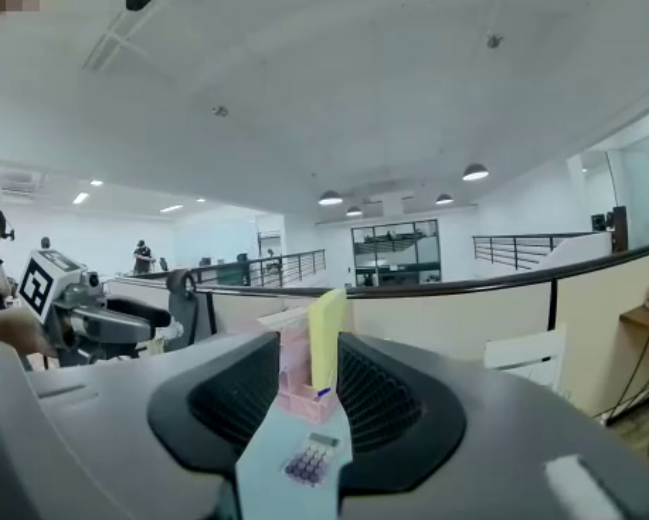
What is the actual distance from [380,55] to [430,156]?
12.058ft

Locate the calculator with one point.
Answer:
(312, 458)

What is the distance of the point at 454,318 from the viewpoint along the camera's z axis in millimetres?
861

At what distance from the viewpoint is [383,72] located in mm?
2339

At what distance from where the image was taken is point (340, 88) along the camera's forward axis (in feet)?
8.625

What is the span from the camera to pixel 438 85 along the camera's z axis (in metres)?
2.555

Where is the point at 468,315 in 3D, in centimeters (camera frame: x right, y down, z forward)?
(61.9, 25.2, 84.3)

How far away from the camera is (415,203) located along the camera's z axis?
717.8cm

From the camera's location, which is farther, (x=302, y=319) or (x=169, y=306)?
(x=169, y=306)

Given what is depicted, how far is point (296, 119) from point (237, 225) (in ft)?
12.334

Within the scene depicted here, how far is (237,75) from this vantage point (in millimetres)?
2077

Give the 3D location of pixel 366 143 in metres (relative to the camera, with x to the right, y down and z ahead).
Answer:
(0.989, -2.598, 4.358)

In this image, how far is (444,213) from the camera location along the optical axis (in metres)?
6.948

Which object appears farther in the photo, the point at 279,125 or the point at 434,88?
the point at 279,125

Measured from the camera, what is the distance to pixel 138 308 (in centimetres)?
24.2

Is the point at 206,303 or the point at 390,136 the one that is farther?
the point at 390,136

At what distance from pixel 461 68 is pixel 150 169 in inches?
188.91

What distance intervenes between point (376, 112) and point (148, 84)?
3705 mm
